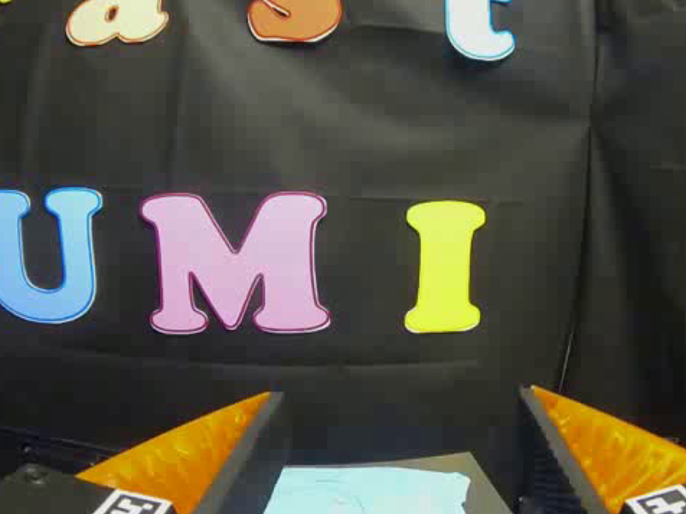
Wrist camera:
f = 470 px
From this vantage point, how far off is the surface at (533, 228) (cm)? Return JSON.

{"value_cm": 92.3}

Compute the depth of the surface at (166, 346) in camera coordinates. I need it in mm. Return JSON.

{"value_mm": 888}

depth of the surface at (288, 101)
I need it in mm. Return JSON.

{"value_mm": 849}

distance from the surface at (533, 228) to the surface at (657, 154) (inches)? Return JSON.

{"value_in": 12.3}

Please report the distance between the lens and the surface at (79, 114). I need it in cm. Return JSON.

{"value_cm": 80.8}

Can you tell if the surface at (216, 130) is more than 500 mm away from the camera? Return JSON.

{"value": true}

